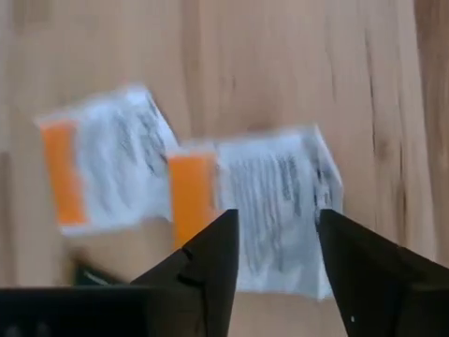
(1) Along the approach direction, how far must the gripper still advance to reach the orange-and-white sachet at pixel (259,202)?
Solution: The fingertips would draw level with the orange-and-white sachet at pixel (259,202) after a forward move of 1.8 cm.
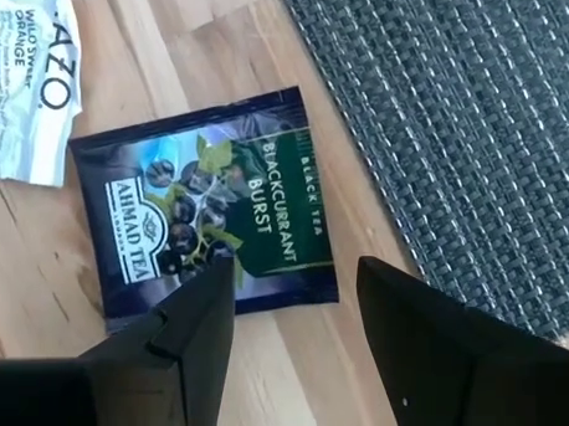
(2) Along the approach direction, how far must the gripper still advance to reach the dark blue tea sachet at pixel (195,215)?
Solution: The fingertips would draw level with the dark blue tea sachet at pixel (195,215) after a forward move of 1.9 cm.
